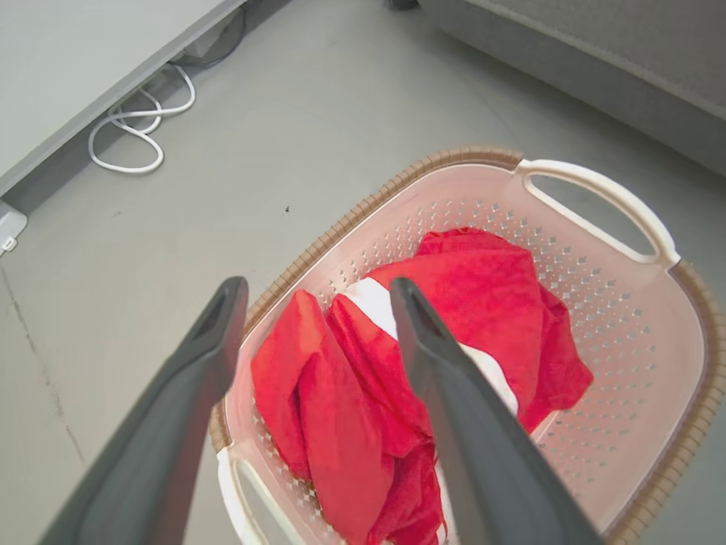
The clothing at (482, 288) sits 30.3 centimetres from the camera.
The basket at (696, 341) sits 22.8 centimetres from the camera.
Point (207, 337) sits 8.2 centimetres from the camera.
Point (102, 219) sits 48.5 centimetres from the camera.
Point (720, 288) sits 37.6 centimetres from the camera.
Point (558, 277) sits 32.1 centimetres from the camera.
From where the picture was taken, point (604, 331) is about 30.6 centimetres away.
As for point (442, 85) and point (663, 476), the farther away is point (442, 85).
